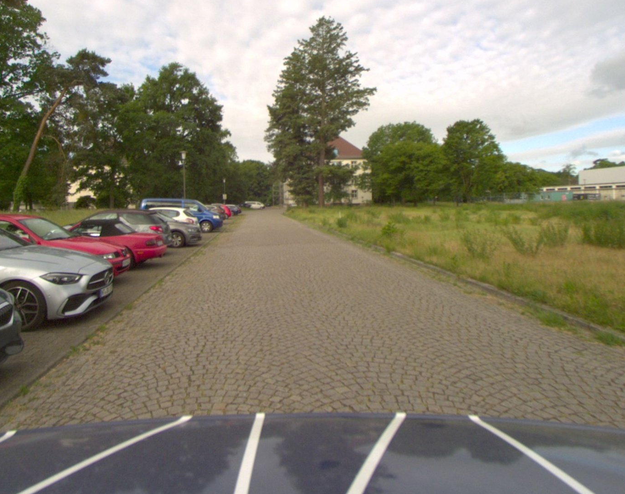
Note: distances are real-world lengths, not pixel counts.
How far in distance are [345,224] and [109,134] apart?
48006 mm

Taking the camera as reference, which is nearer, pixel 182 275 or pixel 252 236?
pixel 182 275

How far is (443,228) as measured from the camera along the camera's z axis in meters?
20.9

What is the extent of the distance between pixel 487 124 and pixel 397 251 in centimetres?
4811

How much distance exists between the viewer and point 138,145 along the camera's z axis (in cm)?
5774

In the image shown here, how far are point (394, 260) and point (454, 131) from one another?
49247 millimetres

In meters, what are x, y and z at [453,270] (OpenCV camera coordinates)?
(2.84, 0.46, 9.15)

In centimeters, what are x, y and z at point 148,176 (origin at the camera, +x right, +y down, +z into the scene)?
(-2425, -1029, 5804)

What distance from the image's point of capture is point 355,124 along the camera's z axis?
6074 centimetres

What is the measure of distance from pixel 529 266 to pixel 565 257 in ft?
4.39

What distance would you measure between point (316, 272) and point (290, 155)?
177 feet

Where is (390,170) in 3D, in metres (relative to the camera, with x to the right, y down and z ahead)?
(12.73, -12.92, 71.24)

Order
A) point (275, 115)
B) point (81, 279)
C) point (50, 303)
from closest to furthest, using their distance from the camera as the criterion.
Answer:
point (50, 303)
point (81, 279)
point (275, 115)

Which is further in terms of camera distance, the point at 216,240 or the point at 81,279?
the point at 216,240

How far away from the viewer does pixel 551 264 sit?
1057 cm

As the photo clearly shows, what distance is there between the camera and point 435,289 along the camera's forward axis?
8190mm

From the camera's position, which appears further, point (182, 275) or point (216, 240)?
point (216, 240)

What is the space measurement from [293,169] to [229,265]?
54148 mm

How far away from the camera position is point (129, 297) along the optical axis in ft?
24.9

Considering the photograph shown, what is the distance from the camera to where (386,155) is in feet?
228

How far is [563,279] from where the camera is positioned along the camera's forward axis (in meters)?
8.61

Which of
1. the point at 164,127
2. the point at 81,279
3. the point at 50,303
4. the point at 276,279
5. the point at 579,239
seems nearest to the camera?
the point at 50,303

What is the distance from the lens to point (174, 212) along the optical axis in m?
17.8
